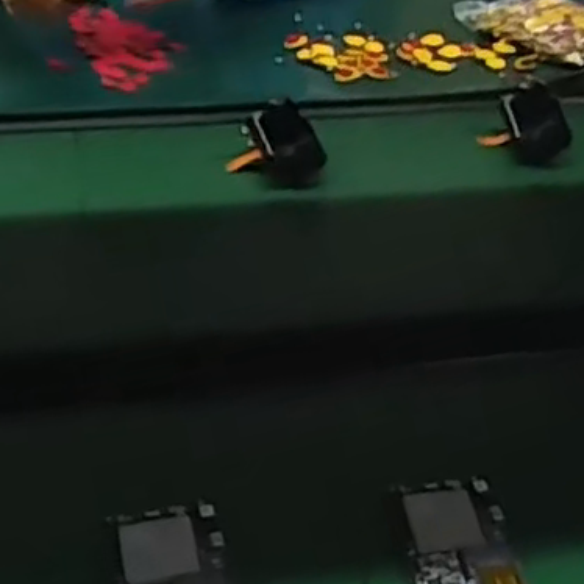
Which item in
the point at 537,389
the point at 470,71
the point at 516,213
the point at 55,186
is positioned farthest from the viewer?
the point at 470,71

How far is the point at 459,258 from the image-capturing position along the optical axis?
903mm

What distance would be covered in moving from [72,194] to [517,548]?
1.542 ft

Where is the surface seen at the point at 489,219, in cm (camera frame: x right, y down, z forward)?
(18.4, -6.7, 89.8)

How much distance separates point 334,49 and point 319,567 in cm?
62.1

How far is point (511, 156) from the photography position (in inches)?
35.08

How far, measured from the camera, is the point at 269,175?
0.835m

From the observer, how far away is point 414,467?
23.35 inches

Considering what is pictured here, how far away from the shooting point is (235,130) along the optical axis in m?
0.876

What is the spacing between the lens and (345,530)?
55.8cm

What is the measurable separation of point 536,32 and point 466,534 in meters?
0.656

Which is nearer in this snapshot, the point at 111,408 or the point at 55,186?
the point at 111,408

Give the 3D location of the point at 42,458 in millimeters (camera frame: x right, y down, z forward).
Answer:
(-167, 112, 645)

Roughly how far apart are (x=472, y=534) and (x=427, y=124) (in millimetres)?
456

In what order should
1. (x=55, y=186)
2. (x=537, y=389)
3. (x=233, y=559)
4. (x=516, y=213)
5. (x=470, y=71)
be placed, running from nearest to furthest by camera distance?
1. (x=233, y=559)
2. (x=537, y=389)
3. (x=55, y=186)
4. (x=516, y=213)
5. (x=470, y=71)

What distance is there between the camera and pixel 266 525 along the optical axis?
22.44 inches

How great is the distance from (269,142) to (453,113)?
188 millimetres

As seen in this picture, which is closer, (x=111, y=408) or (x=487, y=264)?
(x=111, y=408)

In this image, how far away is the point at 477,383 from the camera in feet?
2.094

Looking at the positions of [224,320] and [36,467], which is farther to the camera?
[224,320]

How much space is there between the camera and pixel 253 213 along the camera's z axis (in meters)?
0.835

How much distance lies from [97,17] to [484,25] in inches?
16.48

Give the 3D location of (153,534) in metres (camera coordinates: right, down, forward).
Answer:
(-0.080, 0.140, 0.547)
